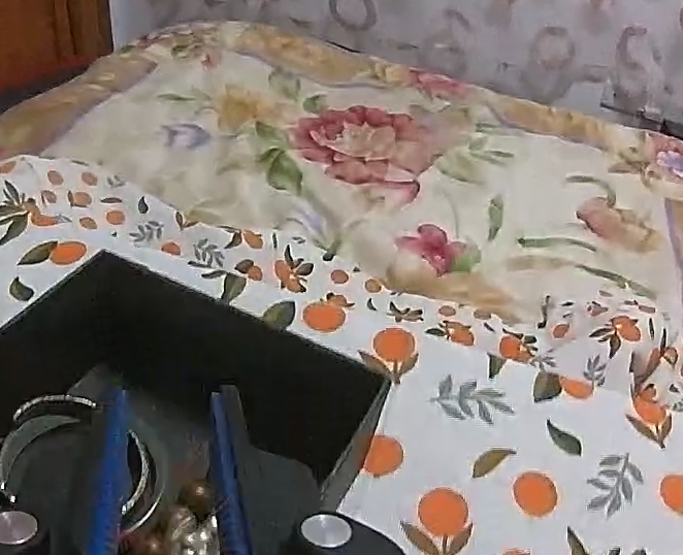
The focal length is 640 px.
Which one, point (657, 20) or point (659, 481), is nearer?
point (659, 481)

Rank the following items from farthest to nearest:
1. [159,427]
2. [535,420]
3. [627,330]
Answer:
[627,330] → [535,420] → [159,427]

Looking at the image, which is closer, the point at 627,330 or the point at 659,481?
the point at 659,481

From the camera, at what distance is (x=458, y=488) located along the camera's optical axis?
0.25 meters

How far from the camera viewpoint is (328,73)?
50.30 inches

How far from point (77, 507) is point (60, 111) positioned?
1.01m

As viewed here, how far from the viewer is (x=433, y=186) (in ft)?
3.24

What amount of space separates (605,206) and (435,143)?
318 mm

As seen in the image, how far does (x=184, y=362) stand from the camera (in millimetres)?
247

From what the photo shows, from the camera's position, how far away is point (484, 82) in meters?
1.98

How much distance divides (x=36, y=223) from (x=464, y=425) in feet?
0.87

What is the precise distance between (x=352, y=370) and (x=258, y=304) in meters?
0.11

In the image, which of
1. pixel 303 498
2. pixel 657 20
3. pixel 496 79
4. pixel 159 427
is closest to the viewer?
pixel 303 498

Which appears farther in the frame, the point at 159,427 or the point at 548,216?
the point at 548,216

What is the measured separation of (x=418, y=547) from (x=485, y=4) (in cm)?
190.8

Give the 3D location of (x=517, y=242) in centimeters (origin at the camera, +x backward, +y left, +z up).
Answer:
(-89.7, -25.7, 4.7)

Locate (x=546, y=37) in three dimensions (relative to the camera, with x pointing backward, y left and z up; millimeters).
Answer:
(-1836, -681, 723)

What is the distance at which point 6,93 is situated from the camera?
102.1 centimetres

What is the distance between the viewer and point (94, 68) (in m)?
1.12

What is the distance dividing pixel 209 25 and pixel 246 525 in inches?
55.34

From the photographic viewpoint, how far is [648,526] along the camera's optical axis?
23.9 centimetres

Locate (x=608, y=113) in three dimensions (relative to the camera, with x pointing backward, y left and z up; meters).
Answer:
(-1.919, -0.904, 0.507)

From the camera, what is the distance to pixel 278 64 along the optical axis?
4.133 ft
